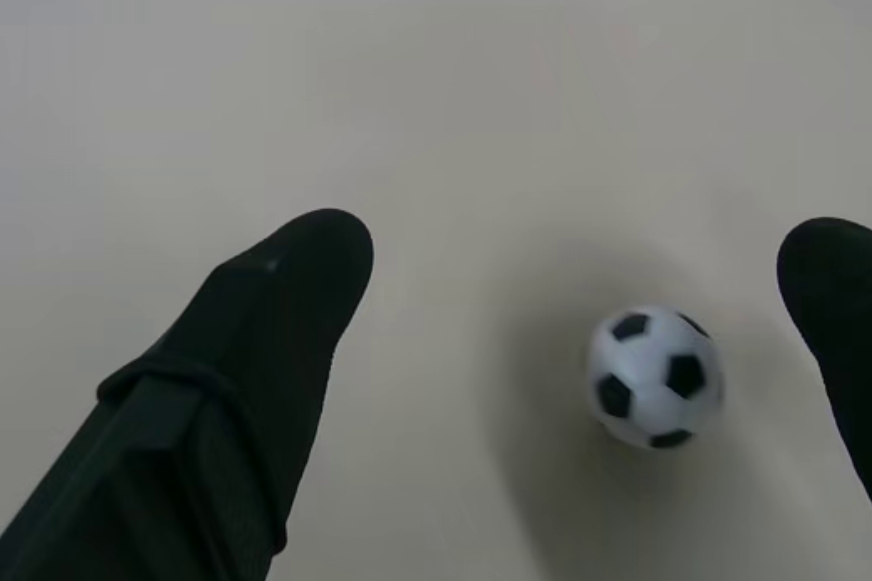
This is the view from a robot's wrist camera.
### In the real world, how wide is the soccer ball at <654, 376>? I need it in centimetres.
I'd put it at 2.4 centimetres.

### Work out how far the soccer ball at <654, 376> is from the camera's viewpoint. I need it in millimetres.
The camera is 113 millimetres from the soccer ball at <654, 376>.

